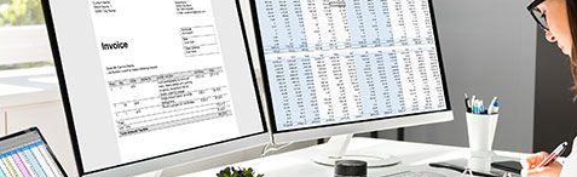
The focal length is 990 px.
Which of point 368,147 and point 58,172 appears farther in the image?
point 368,147

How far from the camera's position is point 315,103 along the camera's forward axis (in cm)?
218

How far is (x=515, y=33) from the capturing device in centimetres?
341

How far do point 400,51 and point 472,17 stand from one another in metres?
1.24

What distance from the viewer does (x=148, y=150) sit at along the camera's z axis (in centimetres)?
176

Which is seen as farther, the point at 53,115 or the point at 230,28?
the point at 53,115

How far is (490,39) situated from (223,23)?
1.77 metres

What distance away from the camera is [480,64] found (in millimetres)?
3540

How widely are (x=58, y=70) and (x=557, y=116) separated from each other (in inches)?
72.1

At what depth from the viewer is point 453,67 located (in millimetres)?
3627

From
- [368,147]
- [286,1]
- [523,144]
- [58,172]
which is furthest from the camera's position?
[523,144]

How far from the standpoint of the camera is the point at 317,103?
7.16 feet

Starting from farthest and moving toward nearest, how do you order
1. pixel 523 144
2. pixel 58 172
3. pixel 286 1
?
pixel 523 144 > pixel 286 1 > pixel 58 172

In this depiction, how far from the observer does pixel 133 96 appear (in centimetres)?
174

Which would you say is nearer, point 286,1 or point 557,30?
point 557,30

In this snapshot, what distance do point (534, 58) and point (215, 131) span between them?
179cm

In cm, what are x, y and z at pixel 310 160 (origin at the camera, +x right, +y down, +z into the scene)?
(5, 17, 240)

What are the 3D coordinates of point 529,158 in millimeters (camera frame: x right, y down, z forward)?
(504, 146, 2045)

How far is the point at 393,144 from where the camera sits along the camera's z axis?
8.68 ft

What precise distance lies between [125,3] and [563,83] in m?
1.66

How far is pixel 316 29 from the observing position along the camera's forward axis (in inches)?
86.8

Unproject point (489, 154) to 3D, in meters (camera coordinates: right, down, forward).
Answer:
(0.48, 0.16, 2.33)

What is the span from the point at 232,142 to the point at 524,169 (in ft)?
1.99
